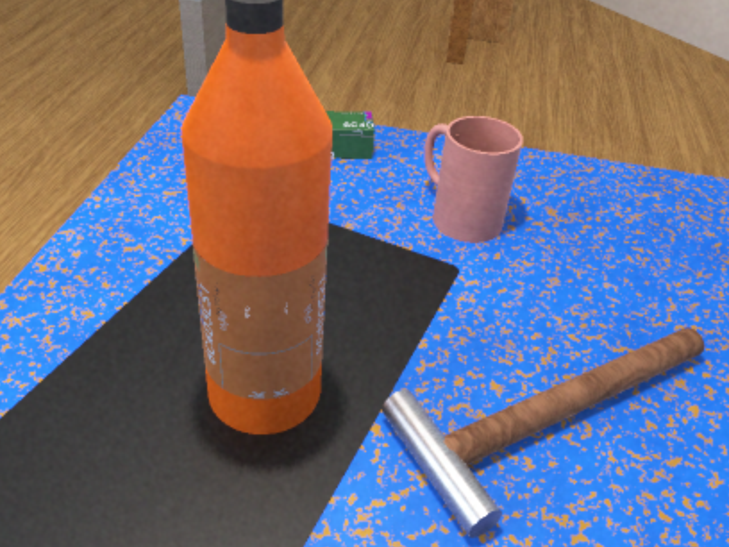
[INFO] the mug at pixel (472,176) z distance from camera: 67.0cm
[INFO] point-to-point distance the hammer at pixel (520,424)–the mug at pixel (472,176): 25.0cm
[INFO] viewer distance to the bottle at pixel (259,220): 39.8cm
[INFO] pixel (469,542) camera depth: 47.7cm
